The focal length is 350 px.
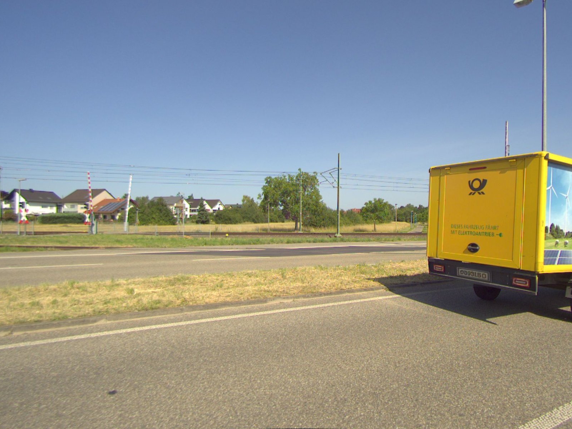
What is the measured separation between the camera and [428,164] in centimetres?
448

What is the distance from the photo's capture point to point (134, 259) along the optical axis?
12.5 m

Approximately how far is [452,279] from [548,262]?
1490 millimetres

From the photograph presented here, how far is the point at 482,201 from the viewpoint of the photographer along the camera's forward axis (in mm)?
3819

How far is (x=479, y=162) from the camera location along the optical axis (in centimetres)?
389

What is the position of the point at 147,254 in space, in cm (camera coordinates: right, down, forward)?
(-538, 150, 1402)

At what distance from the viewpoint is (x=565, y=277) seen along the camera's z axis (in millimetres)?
5419

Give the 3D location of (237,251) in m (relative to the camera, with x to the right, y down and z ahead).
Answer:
(-2.09, 1.56, 15.42)

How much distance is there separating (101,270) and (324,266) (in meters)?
6.28

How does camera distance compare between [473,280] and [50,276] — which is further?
[50,276]

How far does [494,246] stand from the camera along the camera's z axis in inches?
155

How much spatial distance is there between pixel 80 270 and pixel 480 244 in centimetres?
1006

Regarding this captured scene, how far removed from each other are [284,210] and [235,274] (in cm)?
4824

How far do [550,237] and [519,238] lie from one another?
739 mm

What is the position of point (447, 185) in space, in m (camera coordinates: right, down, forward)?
(1.98, -0.34, 4.24)

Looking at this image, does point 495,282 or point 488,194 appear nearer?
point 488,194

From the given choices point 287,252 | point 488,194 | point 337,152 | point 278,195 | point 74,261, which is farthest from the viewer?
point 278,195

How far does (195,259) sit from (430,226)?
9.72 m

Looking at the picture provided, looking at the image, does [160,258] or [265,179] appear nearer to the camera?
[160,258]

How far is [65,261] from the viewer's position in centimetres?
1171

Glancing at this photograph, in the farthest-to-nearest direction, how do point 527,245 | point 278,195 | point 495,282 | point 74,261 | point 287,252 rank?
point 278,195 > point 287,252 > point 74,261 > point 495,282 > point 527,245

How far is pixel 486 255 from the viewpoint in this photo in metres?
3.82

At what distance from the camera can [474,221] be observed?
390 centimetres
